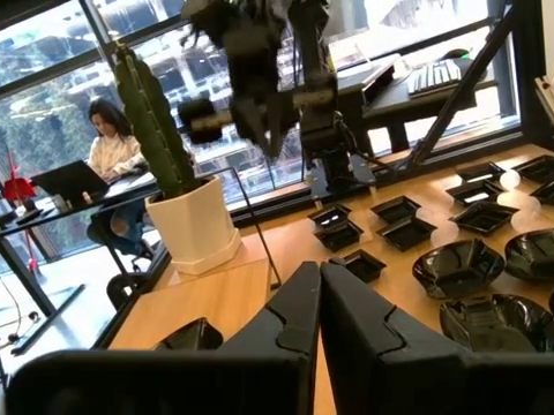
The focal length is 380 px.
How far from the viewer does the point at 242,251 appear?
2.187ft

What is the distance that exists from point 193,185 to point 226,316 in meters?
0.271

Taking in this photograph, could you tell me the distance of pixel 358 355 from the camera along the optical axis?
0.067 metres

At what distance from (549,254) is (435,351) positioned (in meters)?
0.415

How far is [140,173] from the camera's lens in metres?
2.191

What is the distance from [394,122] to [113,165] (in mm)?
1785

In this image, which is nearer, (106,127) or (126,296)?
(126,296)

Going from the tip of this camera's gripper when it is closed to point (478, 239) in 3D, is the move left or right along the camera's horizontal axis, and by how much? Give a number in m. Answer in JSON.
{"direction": "right", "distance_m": 0.223}

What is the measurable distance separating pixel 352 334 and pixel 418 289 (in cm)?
38.4

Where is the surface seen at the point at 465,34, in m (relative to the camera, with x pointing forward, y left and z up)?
(2.957, -1.518, 1.397)

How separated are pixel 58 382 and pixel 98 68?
352.5cm

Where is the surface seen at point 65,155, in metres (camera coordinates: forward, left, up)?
(3.250, 1.825, 0.452)

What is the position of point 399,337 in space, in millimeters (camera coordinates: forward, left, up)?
(61, -20, -22)

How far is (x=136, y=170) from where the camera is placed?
224.0cm

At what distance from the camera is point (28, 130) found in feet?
10.461

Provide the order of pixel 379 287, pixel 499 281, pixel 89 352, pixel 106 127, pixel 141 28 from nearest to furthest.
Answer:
pixel 89 352
pixel 499 281
pixel 379 287
pixel 106 127
pixel 141 28

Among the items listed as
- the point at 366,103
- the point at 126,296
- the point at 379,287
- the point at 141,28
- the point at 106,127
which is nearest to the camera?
the point at 379,287

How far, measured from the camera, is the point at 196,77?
123.23 inches

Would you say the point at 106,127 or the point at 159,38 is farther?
the point at 159,38

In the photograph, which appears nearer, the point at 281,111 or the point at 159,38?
the point at 281,111

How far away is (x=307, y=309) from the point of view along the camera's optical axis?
0.236 ft

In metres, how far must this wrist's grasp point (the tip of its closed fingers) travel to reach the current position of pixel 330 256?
0.454

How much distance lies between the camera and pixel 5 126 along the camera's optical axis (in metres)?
3.173

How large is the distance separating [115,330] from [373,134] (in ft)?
2.941

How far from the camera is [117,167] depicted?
2.249 m

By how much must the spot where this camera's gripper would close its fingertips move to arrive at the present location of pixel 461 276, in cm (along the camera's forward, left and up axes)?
(29.3, -18.9, -5.5)

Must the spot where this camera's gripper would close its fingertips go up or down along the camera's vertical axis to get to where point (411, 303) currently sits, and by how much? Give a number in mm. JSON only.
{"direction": "down", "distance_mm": 85}
